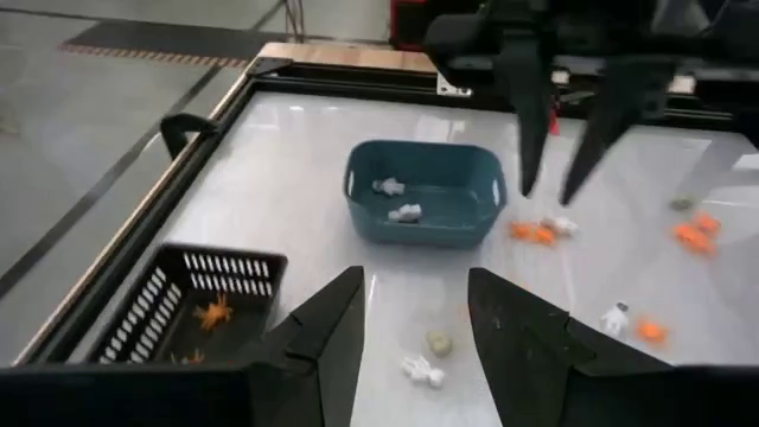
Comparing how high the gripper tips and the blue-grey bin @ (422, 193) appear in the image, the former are lower.
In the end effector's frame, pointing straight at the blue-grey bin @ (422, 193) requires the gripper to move down.
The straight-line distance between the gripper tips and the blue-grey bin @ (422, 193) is 33.2cm.
